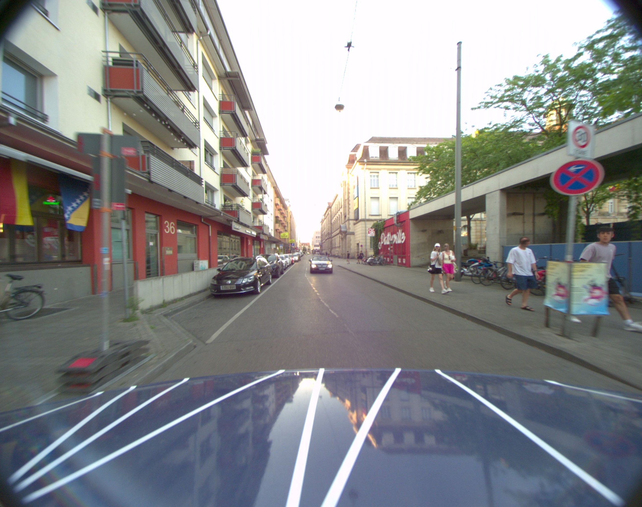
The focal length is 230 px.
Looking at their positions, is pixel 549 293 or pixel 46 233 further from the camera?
pixel 46 233

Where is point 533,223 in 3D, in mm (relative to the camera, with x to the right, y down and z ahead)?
(10243, -1573, 10938)

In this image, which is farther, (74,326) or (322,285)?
(322,285)

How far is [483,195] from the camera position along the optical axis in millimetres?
11207

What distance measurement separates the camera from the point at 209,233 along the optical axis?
15104 millimetres

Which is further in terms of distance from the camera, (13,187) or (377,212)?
(377,212)

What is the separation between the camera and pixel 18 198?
505 cm

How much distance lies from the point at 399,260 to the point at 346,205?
29818mm

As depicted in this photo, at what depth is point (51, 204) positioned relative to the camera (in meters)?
6.90

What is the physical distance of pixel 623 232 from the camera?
907cm

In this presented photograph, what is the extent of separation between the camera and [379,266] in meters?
22.9

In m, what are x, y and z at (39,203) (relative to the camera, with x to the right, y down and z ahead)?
(-8.71, -1.62, 6.94)

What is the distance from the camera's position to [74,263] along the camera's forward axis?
6928mm

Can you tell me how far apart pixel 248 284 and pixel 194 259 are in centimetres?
716

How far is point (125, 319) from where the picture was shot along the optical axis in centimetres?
534

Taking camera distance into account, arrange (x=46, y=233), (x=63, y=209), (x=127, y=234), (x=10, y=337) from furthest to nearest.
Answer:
(x=127, y=234)
(x=46, y=233)
(x=63, y=209)
(x=10, y=337)

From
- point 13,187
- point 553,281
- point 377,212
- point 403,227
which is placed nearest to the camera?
point 553,281

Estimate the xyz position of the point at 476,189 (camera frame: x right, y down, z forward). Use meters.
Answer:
(8.00, -3.45, 11.66)

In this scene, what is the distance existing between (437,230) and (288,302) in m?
16.8

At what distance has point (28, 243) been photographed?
20.2 feet

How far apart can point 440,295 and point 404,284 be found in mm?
2938

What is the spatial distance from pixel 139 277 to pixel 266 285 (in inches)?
199

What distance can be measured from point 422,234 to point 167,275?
18451 millimetres
